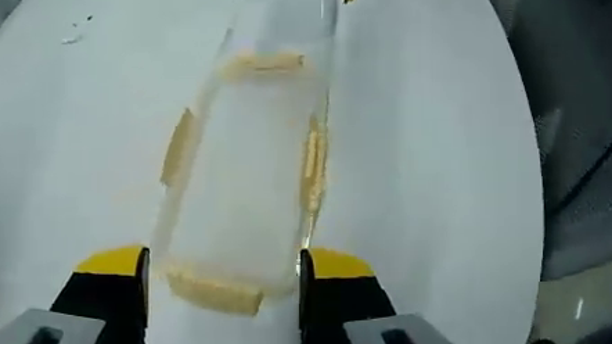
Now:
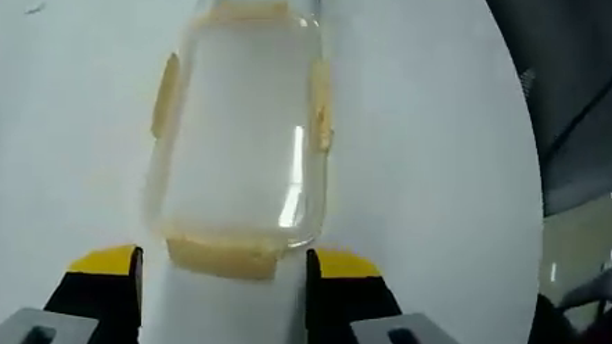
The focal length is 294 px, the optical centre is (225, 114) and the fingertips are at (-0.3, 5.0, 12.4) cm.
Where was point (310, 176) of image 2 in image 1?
[298, 235]
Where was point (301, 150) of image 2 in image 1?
[293, 209]
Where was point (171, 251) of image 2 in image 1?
[171, 285]
